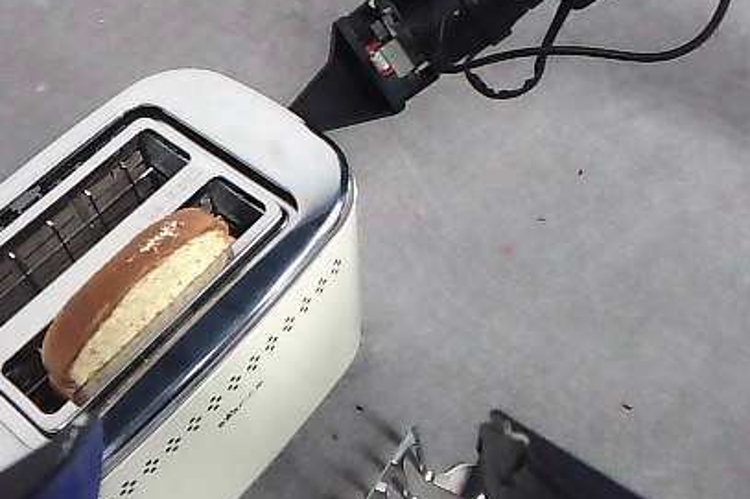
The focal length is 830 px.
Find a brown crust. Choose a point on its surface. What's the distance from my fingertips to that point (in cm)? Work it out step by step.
Where the fingertips would meet: at (293, 442), depth ≈ 13.3 cm
Brown crust: at (82, 317), depth ≈ 33.7 cm
Forward = object depth - fingertip depth = 33.7 - 13.3 = 20.4 cm
Right of the fingertips ≈ -8.5 cm
Down from the fingertips ≈ -0.9 cm
Distance = √(forward² + right² + down²) = √(20.4² + (-8.5)² + (-0.9)²) = 22.1 cm
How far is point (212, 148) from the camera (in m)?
0.432
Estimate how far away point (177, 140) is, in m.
0.434
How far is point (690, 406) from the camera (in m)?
0.520
